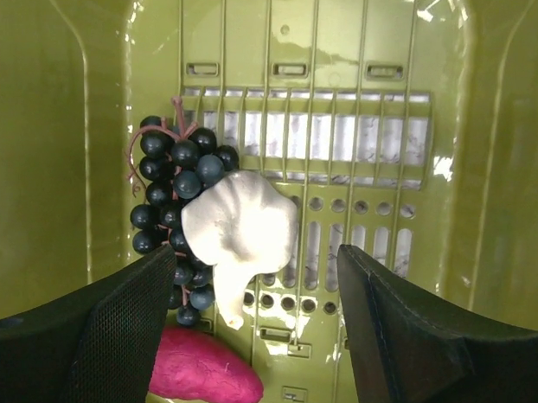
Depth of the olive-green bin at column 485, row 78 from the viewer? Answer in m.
Looks like 0.222 m.
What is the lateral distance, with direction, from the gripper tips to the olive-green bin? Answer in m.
I'd say 0.135 m right.
